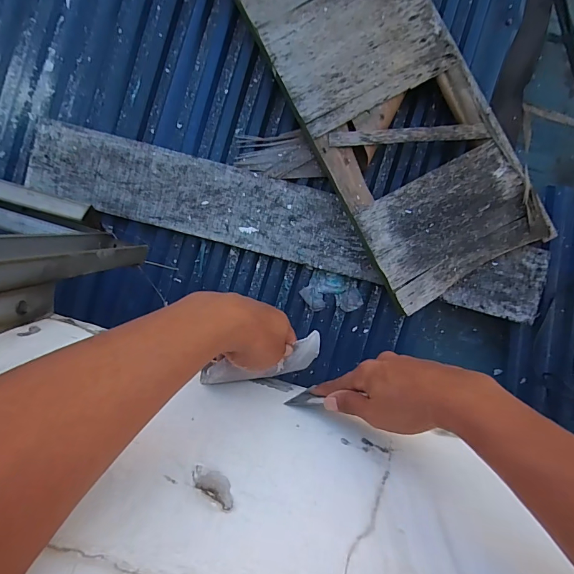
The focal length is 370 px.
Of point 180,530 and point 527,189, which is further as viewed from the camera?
point 527,189

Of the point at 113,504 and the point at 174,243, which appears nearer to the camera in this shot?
the point at 113,504

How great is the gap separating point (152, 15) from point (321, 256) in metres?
0.776

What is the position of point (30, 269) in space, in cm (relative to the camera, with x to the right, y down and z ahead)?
(-27.3, -1.9, 39.8)

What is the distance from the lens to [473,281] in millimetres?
956

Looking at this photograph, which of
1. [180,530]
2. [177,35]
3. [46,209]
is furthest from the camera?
[177,35]

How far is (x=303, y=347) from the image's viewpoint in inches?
16.47

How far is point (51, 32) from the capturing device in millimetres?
1006

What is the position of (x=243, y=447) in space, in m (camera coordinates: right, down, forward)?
(-0.037, 0.135, 0.317)

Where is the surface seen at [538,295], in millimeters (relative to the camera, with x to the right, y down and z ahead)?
(641, 22, 957)

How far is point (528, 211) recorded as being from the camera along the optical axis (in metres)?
0.903

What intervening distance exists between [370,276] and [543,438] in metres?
0.729

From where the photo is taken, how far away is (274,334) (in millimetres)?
329

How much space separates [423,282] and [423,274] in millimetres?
19

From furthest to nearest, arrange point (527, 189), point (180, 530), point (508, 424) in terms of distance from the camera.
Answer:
point (527, 189) → point (508, 424) → point (180, 530)

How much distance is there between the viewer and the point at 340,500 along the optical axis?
0.287 metres

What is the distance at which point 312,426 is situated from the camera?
37.8cm

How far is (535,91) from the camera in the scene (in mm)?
1006

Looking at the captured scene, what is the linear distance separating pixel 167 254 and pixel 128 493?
821 mm

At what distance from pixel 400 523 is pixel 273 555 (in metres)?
0.110

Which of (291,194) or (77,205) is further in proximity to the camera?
(291,194)

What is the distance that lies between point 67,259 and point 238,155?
0.631 m

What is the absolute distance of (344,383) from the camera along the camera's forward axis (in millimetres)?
386
